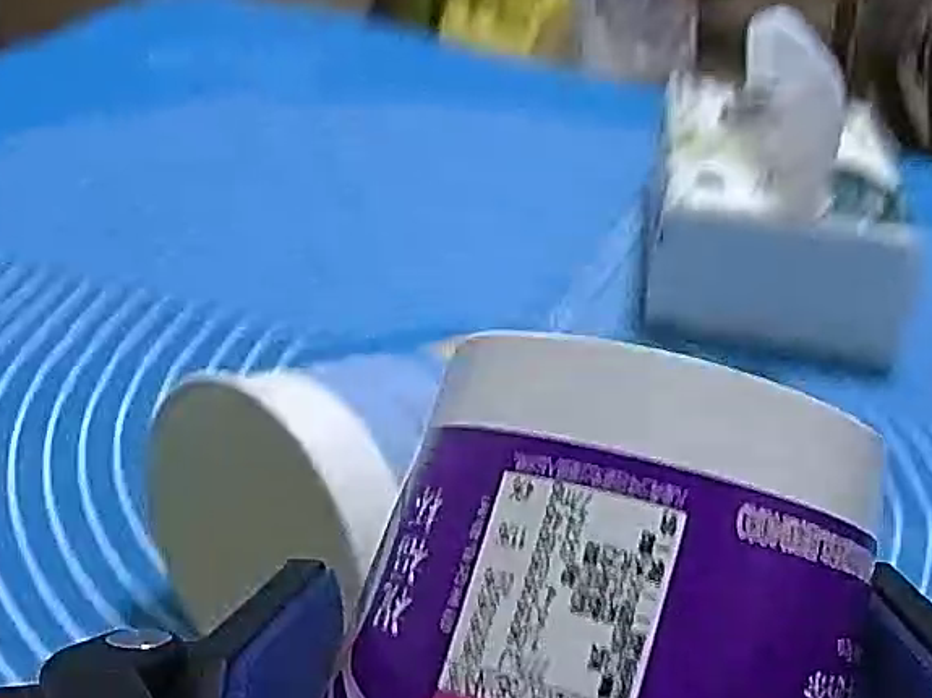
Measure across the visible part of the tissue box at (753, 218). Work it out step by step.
Real size ≈ 8.9 cm
Edges: (652, 202), (917, 245)
Size in pixels = √((917 − 652)² + (245 − 202)²) = 268 px
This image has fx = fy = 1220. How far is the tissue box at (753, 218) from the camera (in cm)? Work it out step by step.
Depth = focal length × real size / size in pixels = 1220 × 8.9 / 268 = 40.5 cm
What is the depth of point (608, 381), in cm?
12.1
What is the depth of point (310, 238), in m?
0.436
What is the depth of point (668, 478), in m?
0.116
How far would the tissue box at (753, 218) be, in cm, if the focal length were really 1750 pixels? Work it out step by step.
Depth = focal length × real size / size in pixels = 1750 × 8.9 / 268 = 58.1 cm
